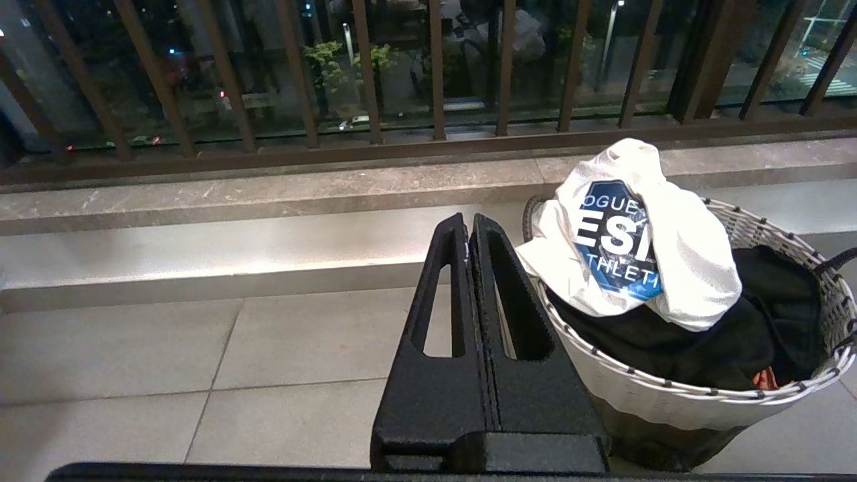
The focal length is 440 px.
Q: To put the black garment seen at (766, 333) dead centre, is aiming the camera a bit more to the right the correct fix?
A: yes
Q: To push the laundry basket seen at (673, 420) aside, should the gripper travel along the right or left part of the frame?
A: right
